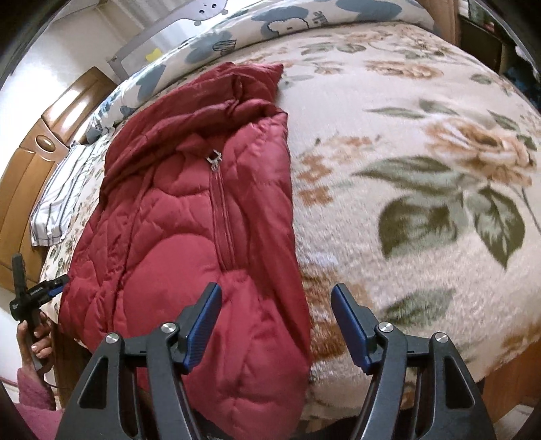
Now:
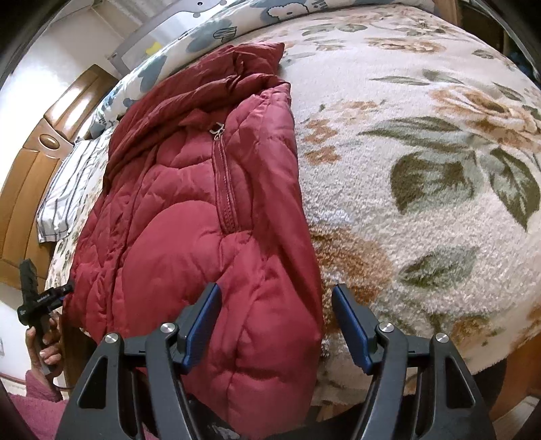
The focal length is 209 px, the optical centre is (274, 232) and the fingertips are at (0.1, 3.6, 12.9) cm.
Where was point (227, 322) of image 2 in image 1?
[228, 353]
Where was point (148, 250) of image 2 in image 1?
[150, 280]
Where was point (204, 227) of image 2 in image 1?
[203, 263]
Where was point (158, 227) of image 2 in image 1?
[158, 258]
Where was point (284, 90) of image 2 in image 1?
[282, 122]
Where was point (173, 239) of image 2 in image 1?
[174, 273]
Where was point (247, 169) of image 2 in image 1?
[244, 209]
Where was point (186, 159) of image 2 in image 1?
[184, 188]
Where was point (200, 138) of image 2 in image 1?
[197, 166]
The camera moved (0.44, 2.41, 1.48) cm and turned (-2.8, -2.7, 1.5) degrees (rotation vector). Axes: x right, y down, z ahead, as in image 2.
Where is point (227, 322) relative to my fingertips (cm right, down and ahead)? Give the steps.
Same point in image 1: (228, 353)
Lens distortion: too large to triangulate
Depth ≈ 10.9 cm
Right of the camera ≈ -2.7 cm
Down from the camera ≈ 5.1 cm
From the fingertips = (right, down, depth) - fingertips = (-2.7, 5.1, 10.9) - (0.1, 3.6, 12.9) = (-2.8, 1.5, -2.0) cm
Between the fingers? maybe
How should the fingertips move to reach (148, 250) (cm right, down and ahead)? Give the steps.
Same point in image 1: (150, 280)
Lens distortion: too large to triangulate
Depth ≈ 15.2 cm
Right of the camera ≈ -10.5 cm
Down from the camera ≈ 1.5 cm
From the fingertips = (right, down, depth) - fingertips = (-10.5, 1.5, 15.2) - (0.1, 3.6, 12.9) = (-10.6, -2.1, 2.3) cm
Between the fingers? no
